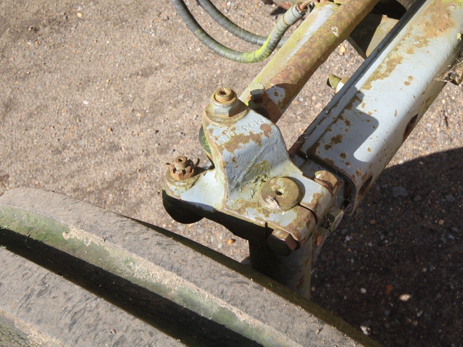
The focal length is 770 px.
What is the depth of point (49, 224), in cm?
104.3
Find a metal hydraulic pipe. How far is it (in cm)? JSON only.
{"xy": [340, 21], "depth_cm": 121.9}
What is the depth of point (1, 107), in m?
2.089
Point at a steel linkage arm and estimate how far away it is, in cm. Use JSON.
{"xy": [334, 139], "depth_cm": 114.3}
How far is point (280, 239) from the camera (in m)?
1.010
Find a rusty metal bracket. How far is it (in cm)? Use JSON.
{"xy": [255, 188], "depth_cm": 105.1}
